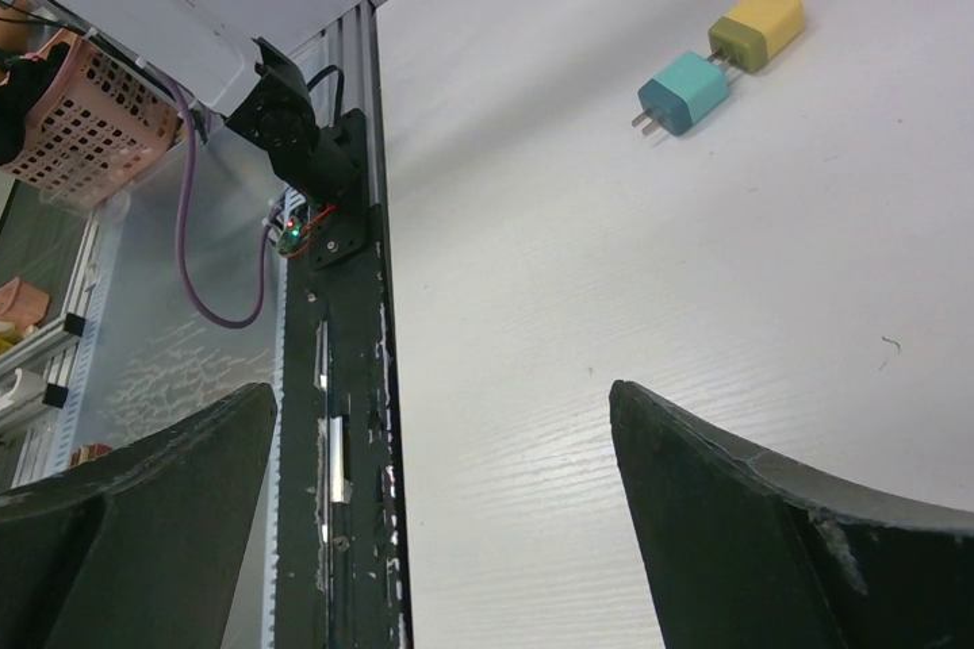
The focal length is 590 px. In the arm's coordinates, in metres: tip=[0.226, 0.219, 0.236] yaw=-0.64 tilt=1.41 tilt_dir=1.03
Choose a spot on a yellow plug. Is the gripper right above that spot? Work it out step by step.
Yellow plug: pixel (760, 26)
Spot straight below the gripper: (650, 525)
Offset right in the image ≈ 0.130 m
Offset up in the image ≈ 0.300 m
Image right, in the arm's axes = (cos(yaw), sin(yaw)) = (cos(-0.64), sin(-0.64)) = (0.802, -0.597)
Image up, in the arm's axes = (-sin(yaw), cos(yaw)) = (0.597, 0.802)
Move = offset right × image right + offset up × image up = 0.130 × (0.802, -0.597) + 0.300 × (0.597, 0.802) = (0.283, 0.163) m
Target = tip + move = (0.226, 0.219) + (0.283, 0.163) = (0.509, 0.382) m
Distance to move = √(0.283² + 0.163²) = 0.327 m
Lined up (within 0.02 m)? 0.327 ≥ 0.02, so no
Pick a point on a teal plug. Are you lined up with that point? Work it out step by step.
Teal plug: pixel (685, 91)
Spot straight below the gripper: (650, 525)
Offset right in the image ≈ 0.076 m
Offset up in the image ≈ 0.273 m
Image right, in the arm's axes = (cos(yaw), sin(yaw)) = (cos(-0.64), sin(-0.64)) = (0.802, -0.597)
Image up, in the arm's axes = (-sin(yaw), cos(yaw)) = (0.597, 0.802)
Move = offset right × image right + offset up × image up = 0.076 × (0.802, -0.597) + 0.273 × (0.597, 0.802) = (0.224, 0.174) m
Target = tip + move = (0.226, 0.219) + (0.224, 0.174) = (0.450, 0.393) m
Distance to move = √(0.224² + 0.174²) = 0.284 m
Lined up (within 0.02 m)? 0.284 ≥ 0.02, so no
